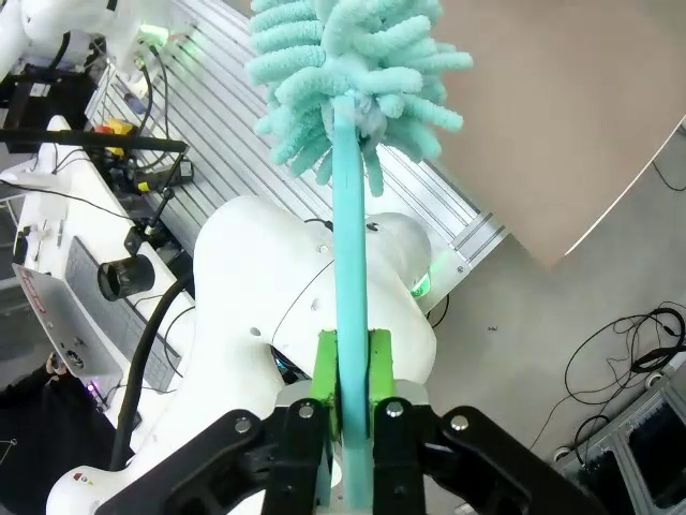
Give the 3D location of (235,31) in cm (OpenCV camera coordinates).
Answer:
(-23.2, -50.5, 71.3)

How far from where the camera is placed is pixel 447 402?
1456mm

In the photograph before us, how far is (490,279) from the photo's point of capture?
1.34 meters

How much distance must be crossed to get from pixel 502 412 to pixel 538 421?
164 mm

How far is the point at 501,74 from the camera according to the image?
0.45 metres

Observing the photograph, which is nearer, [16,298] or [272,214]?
[272,214]

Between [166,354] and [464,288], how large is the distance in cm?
103.1

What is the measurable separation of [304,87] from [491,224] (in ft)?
1.86

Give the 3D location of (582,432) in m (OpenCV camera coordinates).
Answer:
(0.999, 0.699, 1.287)

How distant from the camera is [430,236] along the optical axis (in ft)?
2.13

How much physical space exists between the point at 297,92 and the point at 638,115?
0.52 metres

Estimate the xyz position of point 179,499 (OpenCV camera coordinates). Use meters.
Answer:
(-0.038, 0.054, 0.073)

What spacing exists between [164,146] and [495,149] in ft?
1.79

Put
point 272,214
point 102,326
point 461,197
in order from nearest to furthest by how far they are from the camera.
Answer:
point 272,214 < point 461,197 < point 102,326

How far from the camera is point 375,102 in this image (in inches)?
5.03

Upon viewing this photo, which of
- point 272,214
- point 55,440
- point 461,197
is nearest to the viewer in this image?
point 272,214

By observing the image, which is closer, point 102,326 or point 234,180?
point 234,180

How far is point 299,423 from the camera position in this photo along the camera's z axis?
3.76 inches

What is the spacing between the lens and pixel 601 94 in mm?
403

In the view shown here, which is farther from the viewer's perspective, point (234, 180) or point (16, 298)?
point (16, 298)

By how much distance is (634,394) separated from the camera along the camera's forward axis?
1.19 metres

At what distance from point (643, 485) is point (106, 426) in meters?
1.86

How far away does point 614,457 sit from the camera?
1072 mm
